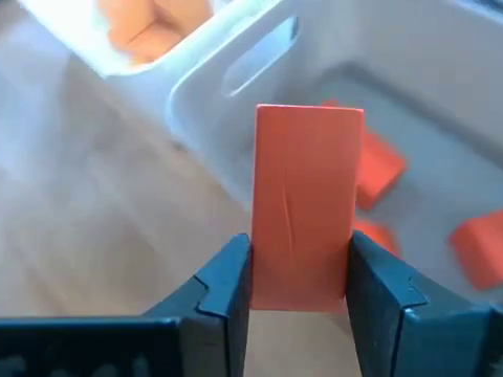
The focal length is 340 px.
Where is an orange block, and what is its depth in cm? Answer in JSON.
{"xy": [309, 140], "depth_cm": 9.2}
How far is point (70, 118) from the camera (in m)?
0.274
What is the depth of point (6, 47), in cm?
32.0
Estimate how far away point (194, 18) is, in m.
0.266
